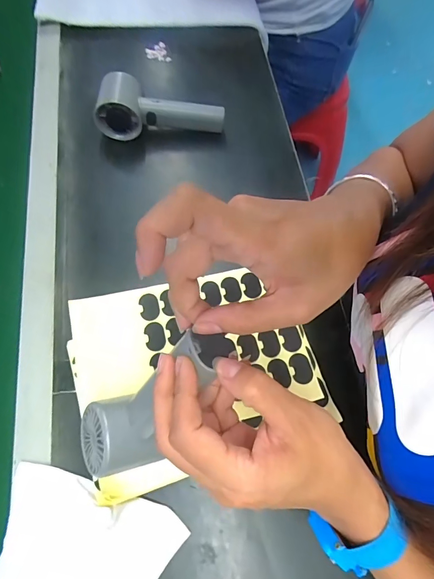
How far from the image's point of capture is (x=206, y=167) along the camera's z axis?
1.500 ft

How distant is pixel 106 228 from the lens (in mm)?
411

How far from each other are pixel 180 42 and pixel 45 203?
31.5 cm

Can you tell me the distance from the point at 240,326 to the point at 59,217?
0.314 m

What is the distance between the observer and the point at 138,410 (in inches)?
10.74

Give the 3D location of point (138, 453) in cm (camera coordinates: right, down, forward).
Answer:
(-5.9, 12.2, 26.2)

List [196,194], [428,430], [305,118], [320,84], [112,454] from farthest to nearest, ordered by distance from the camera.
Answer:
[305,118]
[320,84]
[112,454]
[428,430]
[196,194]

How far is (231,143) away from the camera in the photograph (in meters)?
0.467

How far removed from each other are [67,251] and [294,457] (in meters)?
0.319

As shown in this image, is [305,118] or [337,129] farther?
[337,129]

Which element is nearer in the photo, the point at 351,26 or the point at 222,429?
the point at 222,429

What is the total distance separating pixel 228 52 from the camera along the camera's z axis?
1.738ft

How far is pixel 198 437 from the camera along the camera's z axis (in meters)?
0.176

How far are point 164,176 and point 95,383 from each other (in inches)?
10.28

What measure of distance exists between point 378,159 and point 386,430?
0.749 feet

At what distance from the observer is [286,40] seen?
2.119 ft

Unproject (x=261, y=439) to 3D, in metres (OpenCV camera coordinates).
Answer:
(0.024, 0.080, 0.189)

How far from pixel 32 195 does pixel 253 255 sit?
36.3cm

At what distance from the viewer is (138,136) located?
1.479ft

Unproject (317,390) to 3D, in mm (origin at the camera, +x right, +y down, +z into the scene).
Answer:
(95, 96, 333)

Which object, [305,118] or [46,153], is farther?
[305,118]

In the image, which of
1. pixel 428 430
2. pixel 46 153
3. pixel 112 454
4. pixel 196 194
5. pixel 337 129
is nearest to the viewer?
pixel 196 194

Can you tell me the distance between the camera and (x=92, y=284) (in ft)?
1.220
